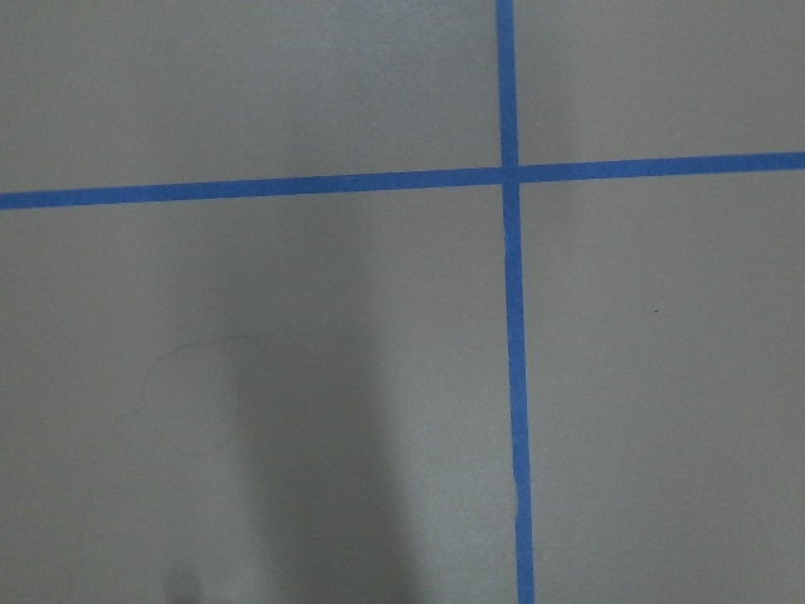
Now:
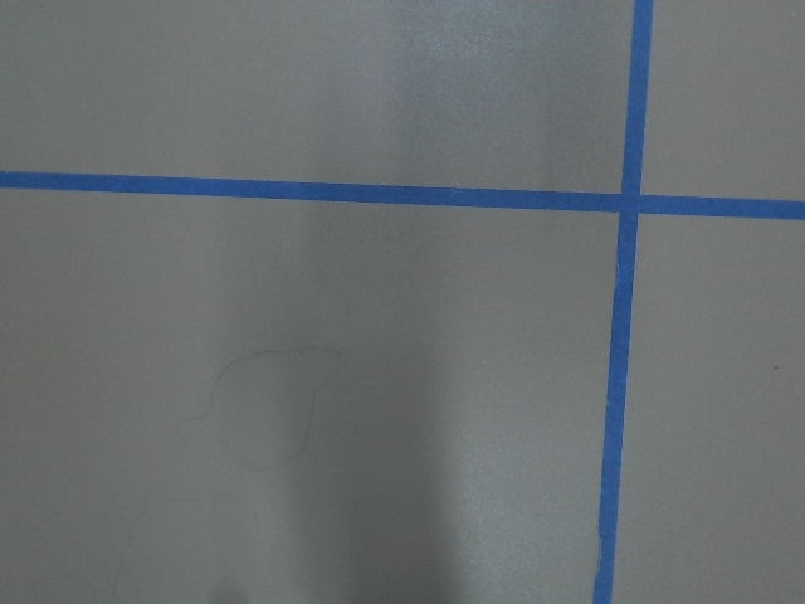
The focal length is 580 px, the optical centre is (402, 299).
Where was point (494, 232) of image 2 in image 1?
[391, 212]
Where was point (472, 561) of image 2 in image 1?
[403, 518]
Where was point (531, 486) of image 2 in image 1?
[449, 442]
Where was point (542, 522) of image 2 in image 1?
[463, 474]
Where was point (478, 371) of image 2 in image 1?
[390, 343]
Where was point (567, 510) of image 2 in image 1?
[484, 460]
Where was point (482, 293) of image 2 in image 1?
[385, 271]
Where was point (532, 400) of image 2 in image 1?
[442, 364]
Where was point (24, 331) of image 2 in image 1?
out of view
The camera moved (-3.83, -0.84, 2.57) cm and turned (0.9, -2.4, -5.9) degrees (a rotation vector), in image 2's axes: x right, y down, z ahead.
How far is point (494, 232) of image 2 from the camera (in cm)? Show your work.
In image 1: (391, 212)
Lens distortion: small
Without the rotation = (391, 212) rotated by (-0.9, 2.4, 5.9) degrees = (424, 222)
Disparity in x = 424 − 494 = -70 px
Pixels from centre = 424 − 402 = 22 px
Depth = (focal length × move right − pixels from centre × move ahead) ÷ disparity = (580 × (-3.83) − 22 × 2.57) ÷ (-70) = (-2221.4 − 56.54) ÷ (-70) = -2277.94 ÷ (-70) = 32.5 cm
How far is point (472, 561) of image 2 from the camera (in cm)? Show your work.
In image 1: (403, 518)
Lens distortion: small
Without the rotation = (403, 518) rotated by (-0.9, 2.4, 5.9) degrees = (404, 529)
Disparity in x = 404 − 472 = -68 px
Pixels from centre = 404 − 402 = 2 px
Depth = (focal length × move right − pixels from centre × move ahead) ÷ disparity = (580 × (-3.83) − 2 × 2.57) ÷ (-68) = (-2221.4 − 5.14) ÷ (-68) = -2226.54 ÷ (-68) = 32.7 cm
